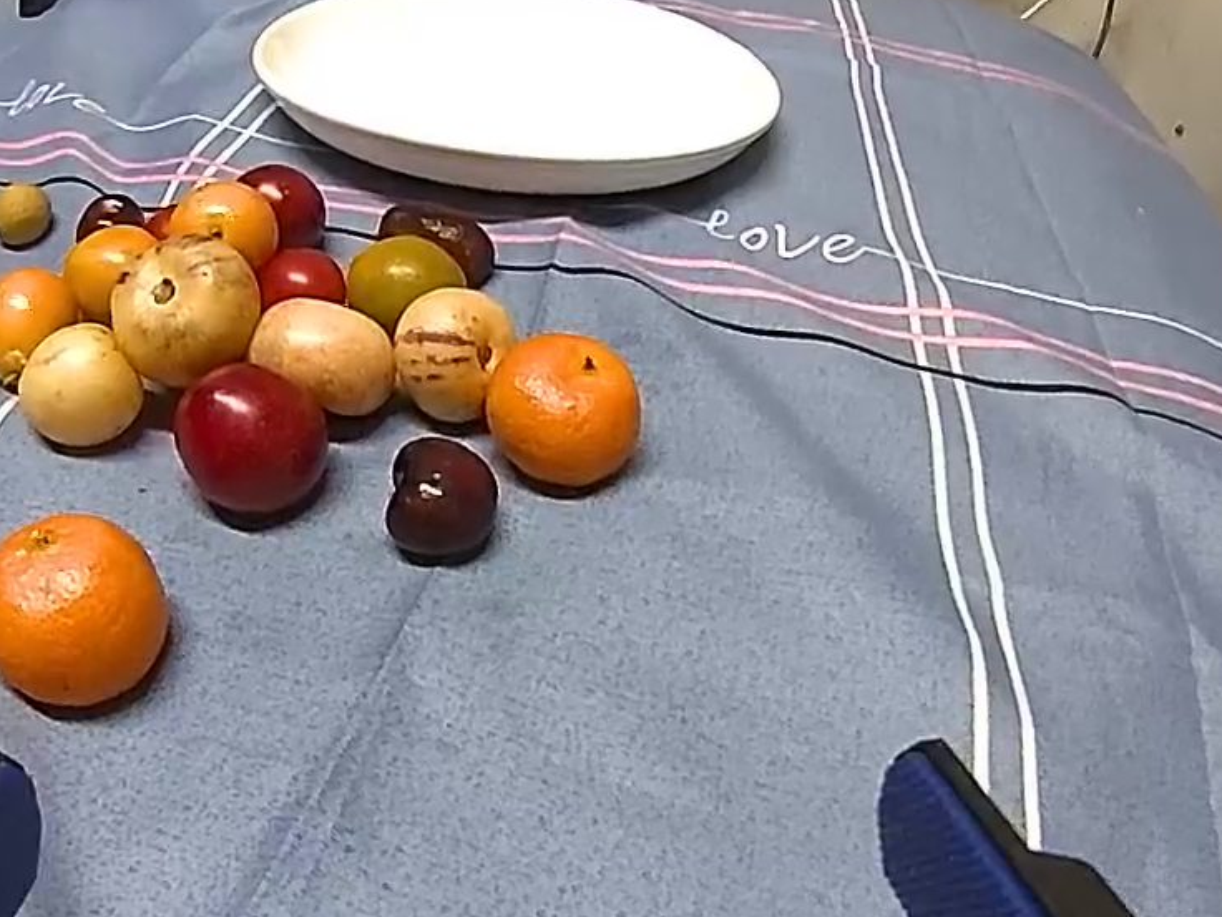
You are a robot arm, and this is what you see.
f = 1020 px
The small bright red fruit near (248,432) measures 3.9 cm across.
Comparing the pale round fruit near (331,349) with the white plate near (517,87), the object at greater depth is the white plate.
